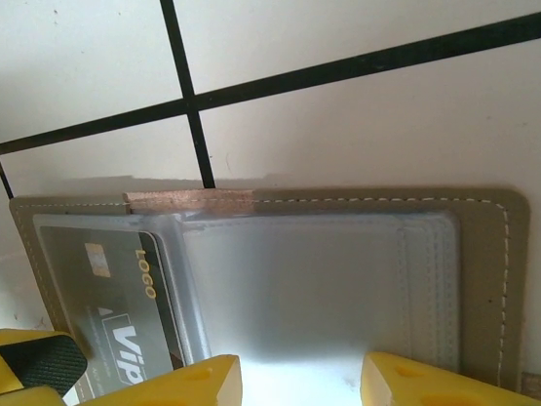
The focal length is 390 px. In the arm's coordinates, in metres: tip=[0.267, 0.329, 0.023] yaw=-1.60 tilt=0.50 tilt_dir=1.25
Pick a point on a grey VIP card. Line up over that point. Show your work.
Grey VIP card: pixel (105, 270)
Spot straight below the gripper: (312, 361)
Gap right in the image ≈ -0.069 m
Gap up in the image ≈ 0.014 m
Image right, in the arm's axes = (cos(yaw), sin(yaw)) = (cos(-1.60), sin(-1.60)) = (-0.029, -1.000)
Image up, in the arm's axes = (-sin(yaw), cos(yaw)) = (1.000, -0.029)
Move = gap right × image right + gap up × image up = -0.069 × (-0.029, -1.000) + 0.014 × (1.000, -0.029) = (0.016, 0.069) m
Target = tip + move = (0.267, 0.329) + (0.016, 0.069) = (0.283, 0.398) m
Distance to move = √(0.016² + 0.069²) = 0.071 m
Already lined up (within 0.02 m)? 0.071 ≥ 0.02, so no
